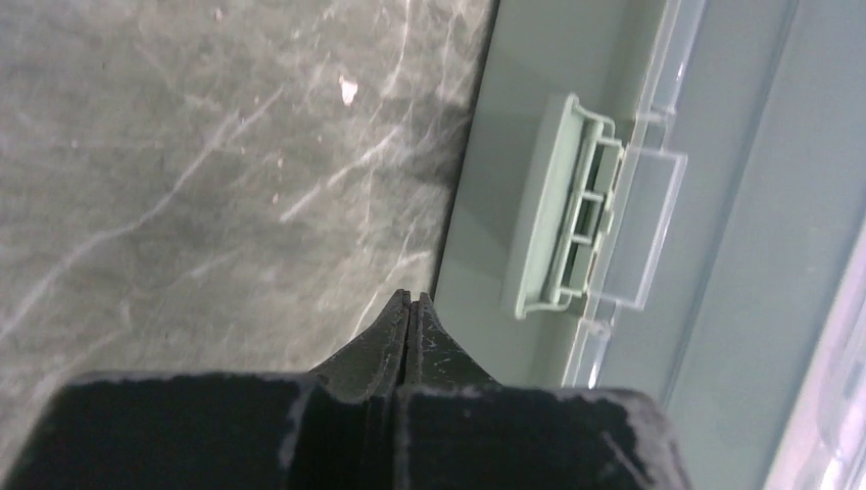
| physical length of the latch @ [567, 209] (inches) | 3.5 |
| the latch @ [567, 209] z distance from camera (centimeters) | 19.7 |
